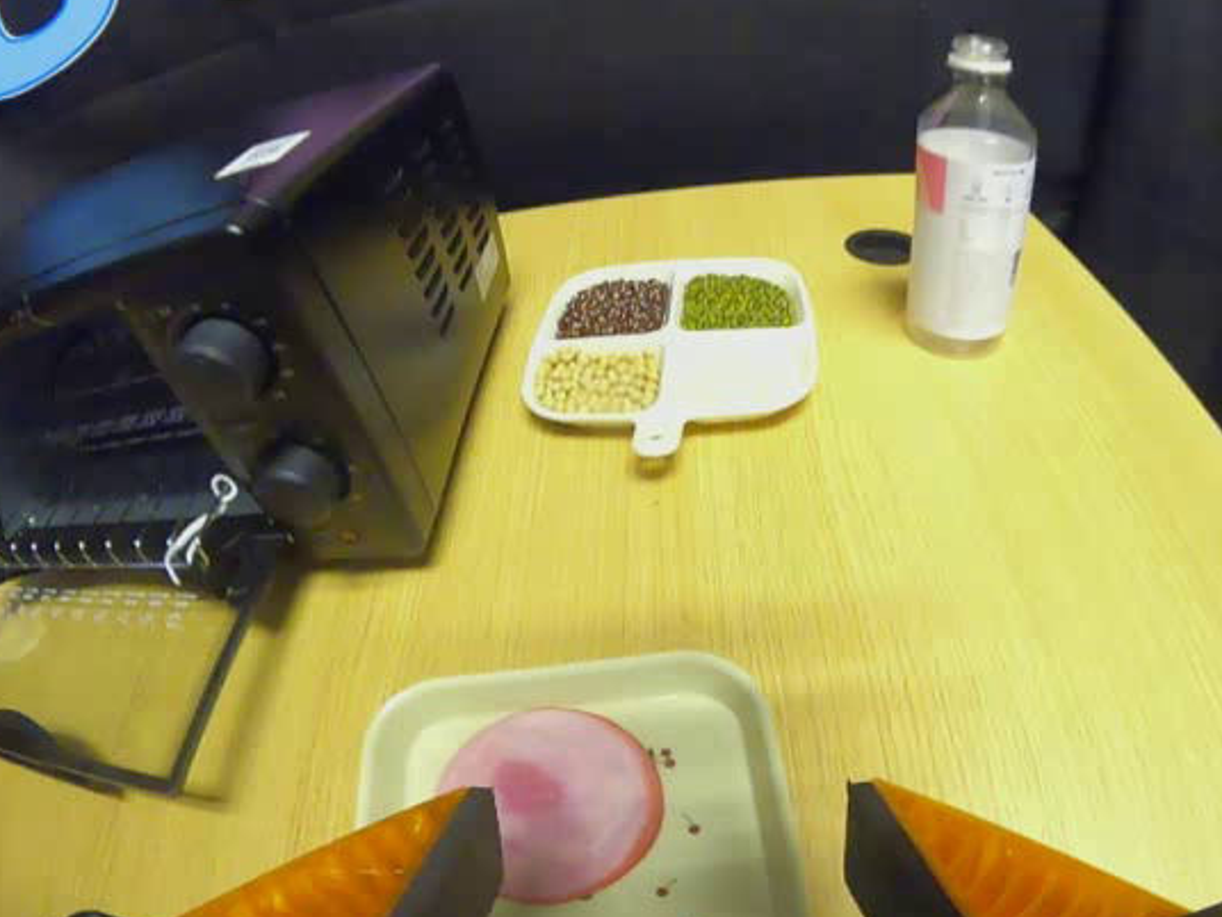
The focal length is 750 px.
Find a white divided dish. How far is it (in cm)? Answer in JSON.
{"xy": [737, 375], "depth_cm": 38.2}
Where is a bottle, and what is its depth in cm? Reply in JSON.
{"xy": [970, 135], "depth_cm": 30.1}
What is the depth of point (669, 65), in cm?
60.5
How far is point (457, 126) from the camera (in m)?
0.354
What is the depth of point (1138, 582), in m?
0.275
